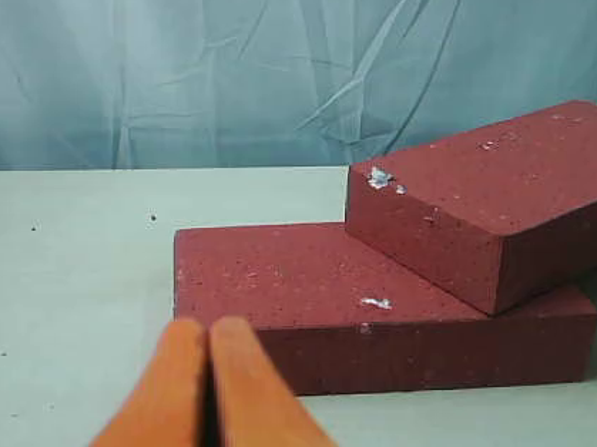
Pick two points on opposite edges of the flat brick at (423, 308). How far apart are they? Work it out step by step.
Actual size ~ 23.7 cm
Endpoints: (174, 308), (594, 308)
Apparent size = 594 - 174 = 420 px
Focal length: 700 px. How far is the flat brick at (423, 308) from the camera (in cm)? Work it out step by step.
Distance = focal length * actual size / apparent size = 700 * 23.7 / 420 = 39.5 cm
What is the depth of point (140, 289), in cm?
51.0
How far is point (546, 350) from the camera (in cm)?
40.1
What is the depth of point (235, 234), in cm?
48.3
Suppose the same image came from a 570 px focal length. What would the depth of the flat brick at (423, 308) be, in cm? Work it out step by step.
Distance = focal length * actual size / apparent size = 570 * 23.7 / 420 = 32.2 cm
